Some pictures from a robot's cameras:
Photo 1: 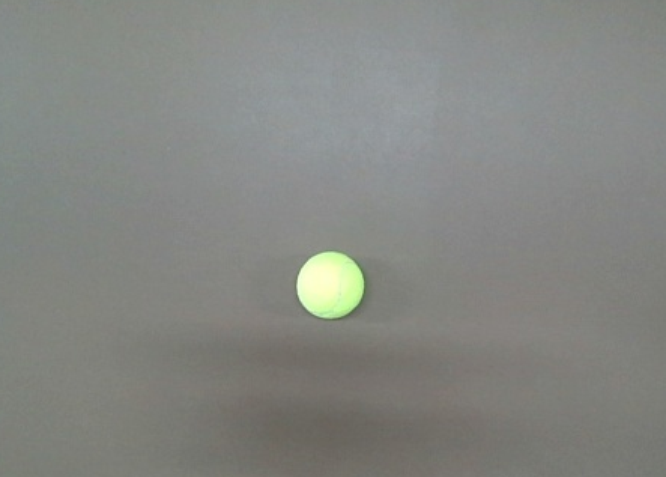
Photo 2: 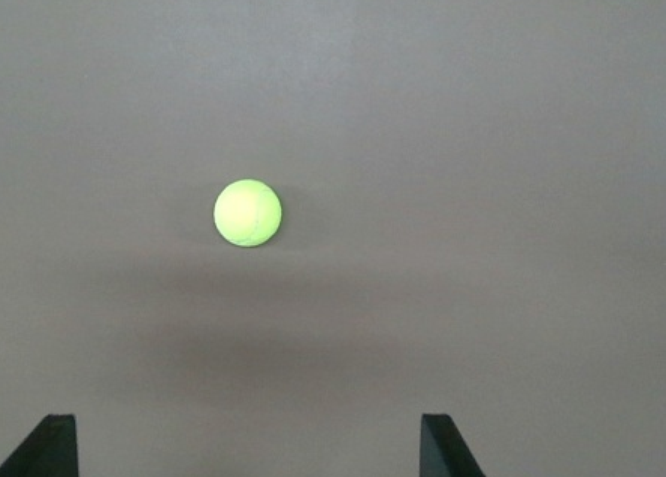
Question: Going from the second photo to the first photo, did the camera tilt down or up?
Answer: up

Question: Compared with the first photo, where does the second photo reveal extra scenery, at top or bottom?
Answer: bottom

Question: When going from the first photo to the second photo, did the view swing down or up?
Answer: down

